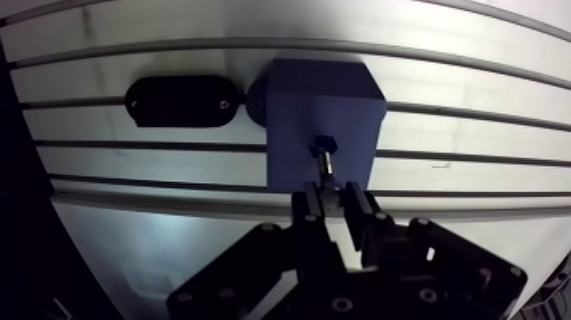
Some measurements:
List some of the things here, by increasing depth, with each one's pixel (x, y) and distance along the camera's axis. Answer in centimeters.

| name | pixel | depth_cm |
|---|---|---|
| blue box | [306, 100] | 19.7 |
| black oval plate | [188, 101] | 26.3 |

